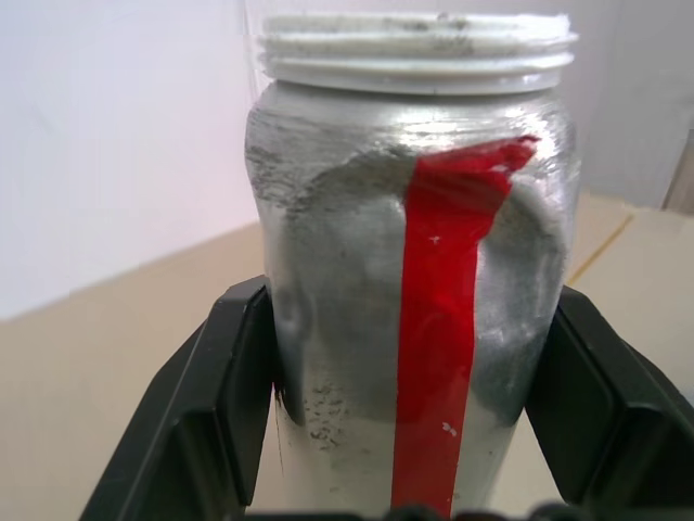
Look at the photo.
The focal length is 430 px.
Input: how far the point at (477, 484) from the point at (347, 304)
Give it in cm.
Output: 4.8 centimetres
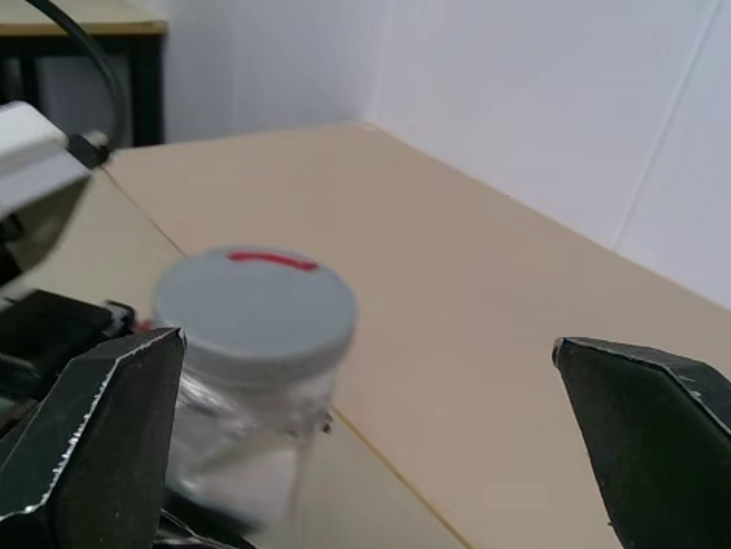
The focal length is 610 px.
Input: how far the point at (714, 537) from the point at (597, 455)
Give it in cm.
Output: 2.4 centimetres
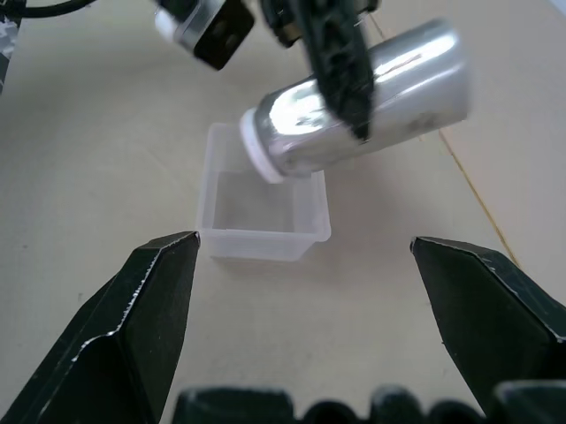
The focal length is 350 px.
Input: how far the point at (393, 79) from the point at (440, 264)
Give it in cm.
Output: 10.1 centimetres
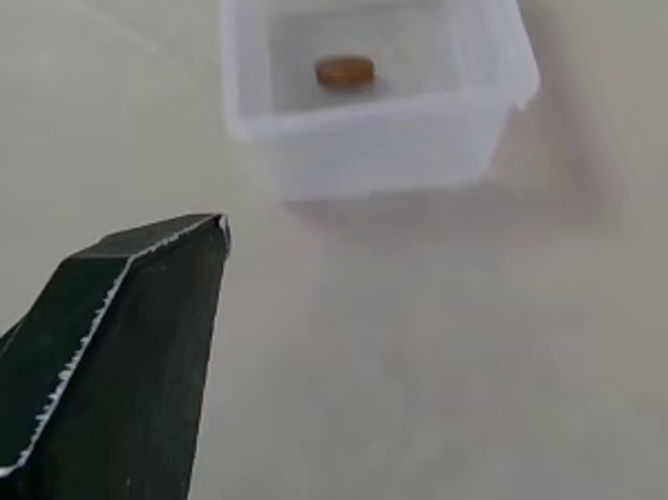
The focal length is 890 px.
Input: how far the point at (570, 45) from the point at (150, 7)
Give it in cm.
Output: 13.7 centimetres
